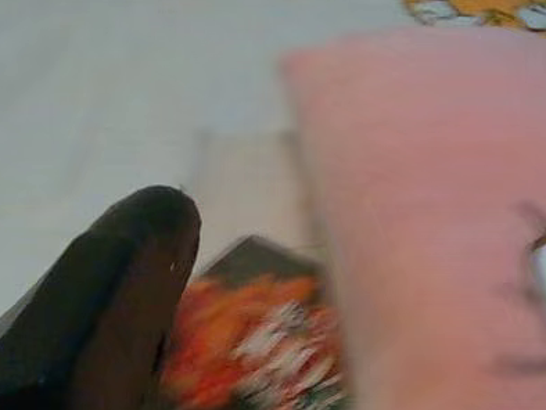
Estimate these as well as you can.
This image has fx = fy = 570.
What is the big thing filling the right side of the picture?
A soft-looking pink object, maybe a cushion
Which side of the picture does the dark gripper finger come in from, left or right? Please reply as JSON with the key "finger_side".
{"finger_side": "left"}
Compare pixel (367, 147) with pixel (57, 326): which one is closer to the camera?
pixel (57, 326)
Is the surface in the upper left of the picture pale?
Yes, the surface there is a pale whitish colour.
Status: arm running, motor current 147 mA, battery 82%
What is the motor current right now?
147 mA
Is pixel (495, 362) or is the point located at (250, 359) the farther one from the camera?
point located at (250, 359)
